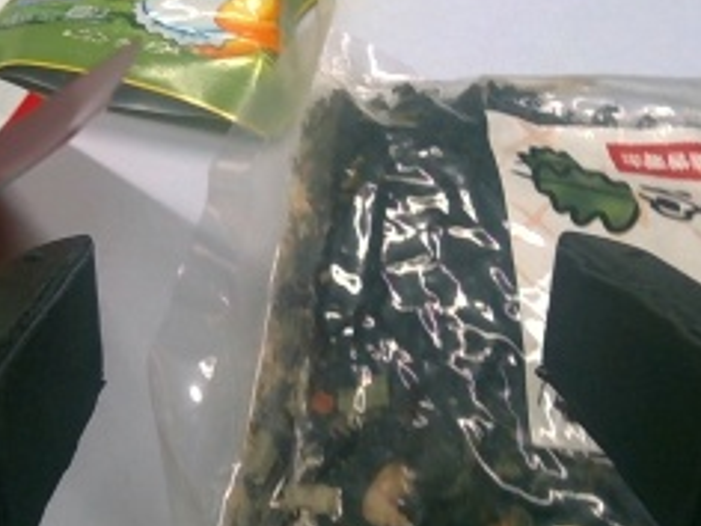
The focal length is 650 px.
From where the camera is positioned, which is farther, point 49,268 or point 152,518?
point 152,518

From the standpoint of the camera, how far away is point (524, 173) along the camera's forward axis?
173 mm

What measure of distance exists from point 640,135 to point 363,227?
0.088 m

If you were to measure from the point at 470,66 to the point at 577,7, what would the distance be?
0.211 feet

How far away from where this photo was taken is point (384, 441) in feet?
0.442

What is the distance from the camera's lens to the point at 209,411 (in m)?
0.161

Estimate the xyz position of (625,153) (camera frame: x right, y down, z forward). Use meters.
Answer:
(0.075, -0.031, 0.189)

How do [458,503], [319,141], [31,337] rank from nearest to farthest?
[31,337], [458,503], [319,141]

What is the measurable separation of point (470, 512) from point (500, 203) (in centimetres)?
7.4

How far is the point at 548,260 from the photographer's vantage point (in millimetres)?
155

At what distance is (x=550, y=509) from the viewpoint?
0.128 m

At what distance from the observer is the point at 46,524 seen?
0.467 ft

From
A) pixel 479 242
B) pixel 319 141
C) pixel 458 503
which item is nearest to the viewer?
pixel 458 503

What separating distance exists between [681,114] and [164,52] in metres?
0.165

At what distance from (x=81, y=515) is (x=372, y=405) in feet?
0.237

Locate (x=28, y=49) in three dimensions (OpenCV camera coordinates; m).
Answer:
(-0.119, -0.079, 0.221)

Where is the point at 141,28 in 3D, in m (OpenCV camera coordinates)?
(-0.075, -0.084, 0.219)

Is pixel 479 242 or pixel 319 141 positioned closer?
pixel 479 242

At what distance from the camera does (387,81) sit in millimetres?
242

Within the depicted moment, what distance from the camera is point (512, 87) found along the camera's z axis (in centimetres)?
20.8

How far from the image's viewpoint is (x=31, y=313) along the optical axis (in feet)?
0.237

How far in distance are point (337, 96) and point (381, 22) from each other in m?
0.077

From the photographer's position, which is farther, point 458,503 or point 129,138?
point 129,138
